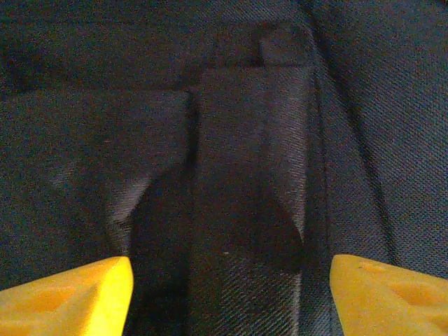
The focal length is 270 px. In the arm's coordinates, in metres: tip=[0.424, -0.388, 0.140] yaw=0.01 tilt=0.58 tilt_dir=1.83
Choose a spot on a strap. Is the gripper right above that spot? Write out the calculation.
Strap: at (252, 140)
Spot straight below the gripper: (231, 268)
Offset right in the image ≈ 0.008 m
Offset up in the image ≈ 0.045 m
Image right, in the arm's axes = (cos(yaw), sin(yaw)) = (cos(0.01), sin(0.01)) = (1.000, 0.010)
Image up, in the arm's axes = (-sin(yaw), cos(yaw)) = (-0.010, 1.000)
Move = offset right × image right + offset up × image up = 0.008 × (1.000, 0.010) + 0.045 × (-0.010, 1.000) = (0.008, 0.045) m
Goal = tip + move = (0.424, -0.388) + (0.008, 0.045) = (0.432, -0.343) m
Length of the move = √(0.008² + 0.045²) = 0.046 m
Lined up (within 0.02 m)? 0.046 ≥ 0.02, so no
